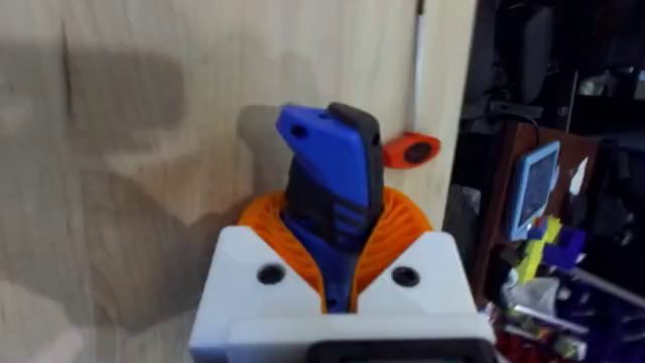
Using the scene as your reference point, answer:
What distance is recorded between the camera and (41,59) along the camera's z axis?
0.119 m

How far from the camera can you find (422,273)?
0.134m

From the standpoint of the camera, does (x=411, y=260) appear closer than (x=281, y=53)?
Yes

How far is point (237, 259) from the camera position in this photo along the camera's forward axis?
0.141 metres

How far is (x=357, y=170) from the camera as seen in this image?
0.523ft

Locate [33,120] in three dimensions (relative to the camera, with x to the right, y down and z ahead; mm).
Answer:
(-96, -18, 120)

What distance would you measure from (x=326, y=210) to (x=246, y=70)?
0.076m

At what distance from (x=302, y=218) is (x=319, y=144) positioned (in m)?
0.037

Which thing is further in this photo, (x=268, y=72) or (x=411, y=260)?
(x=268, y=72)

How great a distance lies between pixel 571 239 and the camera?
126.1 centimetres

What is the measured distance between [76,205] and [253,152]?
0.260 ft

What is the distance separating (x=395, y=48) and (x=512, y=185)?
0.771m

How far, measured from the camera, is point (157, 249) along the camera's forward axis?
160 mm

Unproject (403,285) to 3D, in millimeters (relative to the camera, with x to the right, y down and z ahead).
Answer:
(27, 39, 131)

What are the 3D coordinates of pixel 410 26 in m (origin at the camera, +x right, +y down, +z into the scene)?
(0.061, -0.109, 0.268)

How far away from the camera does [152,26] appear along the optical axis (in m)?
0.141

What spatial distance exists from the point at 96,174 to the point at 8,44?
0.157 ft

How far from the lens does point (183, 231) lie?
0.168 meters

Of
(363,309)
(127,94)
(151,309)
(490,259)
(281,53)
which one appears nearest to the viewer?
(363,309)

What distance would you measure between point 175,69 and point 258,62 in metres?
0.042

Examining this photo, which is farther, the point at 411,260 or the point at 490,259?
the point at 490,259

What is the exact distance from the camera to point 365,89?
0.799ft

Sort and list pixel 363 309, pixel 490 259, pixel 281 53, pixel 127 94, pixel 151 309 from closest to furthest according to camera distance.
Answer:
1. pixel 363 309
2. pixel 127 94
3. pixel 151 309
4. pixel 281 53
5. pixel 490 259
